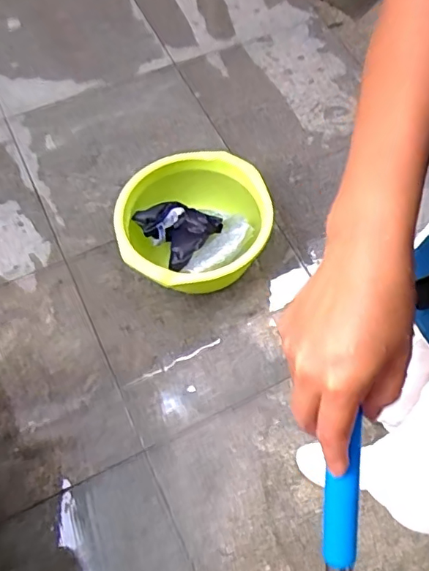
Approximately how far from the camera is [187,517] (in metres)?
1.144

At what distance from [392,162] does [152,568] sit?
109.2cm

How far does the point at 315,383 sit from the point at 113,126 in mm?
1581

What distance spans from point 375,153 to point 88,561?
3.678 ft

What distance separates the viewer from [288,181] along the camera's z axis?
1.537 m

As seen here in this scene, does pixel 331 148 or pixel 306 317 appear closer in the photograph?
pixel 306 317

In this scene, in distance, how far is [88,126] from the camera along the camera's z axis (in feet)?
5.503

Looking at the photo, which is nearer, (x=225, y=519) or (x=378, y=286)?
(x=378, y=286)

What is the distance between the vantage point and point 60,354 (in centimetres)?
135.7

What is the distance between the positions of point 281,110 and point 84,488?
1240 mm

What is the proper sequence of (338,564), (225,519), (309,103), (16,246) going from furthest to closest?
1. (309,103)
2. (16,246)
3. (225,519)
4. (338,564)

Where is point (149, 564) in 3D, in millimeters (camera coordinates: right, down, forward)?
(-140, 609, 1112)

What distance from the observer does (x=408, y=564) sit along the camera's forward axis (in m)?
1.056

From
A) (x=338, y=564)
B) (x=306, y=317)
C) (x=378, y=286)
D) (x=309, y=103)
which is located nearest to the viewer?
(x=378, y=286)

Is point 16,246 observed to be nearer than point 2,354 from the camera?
No

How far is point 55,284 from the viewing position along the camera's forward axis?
4.718 feet

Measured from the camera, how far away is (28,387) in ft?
4.315

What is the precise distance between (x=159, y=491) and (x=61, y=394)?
1.135ft

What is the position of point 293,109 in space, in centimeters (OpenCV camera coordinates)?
(25.8, -56.5, 167.1)

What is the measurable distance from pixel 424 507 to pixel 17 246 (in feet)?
4.104

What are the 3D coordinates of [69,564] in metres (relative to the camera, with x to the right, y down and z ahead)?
(-0.309, 0.600, 1.111)

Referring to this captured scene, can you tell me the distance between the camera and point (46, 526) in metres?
1.149

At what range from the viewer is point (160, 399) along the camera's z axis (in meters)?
1.269
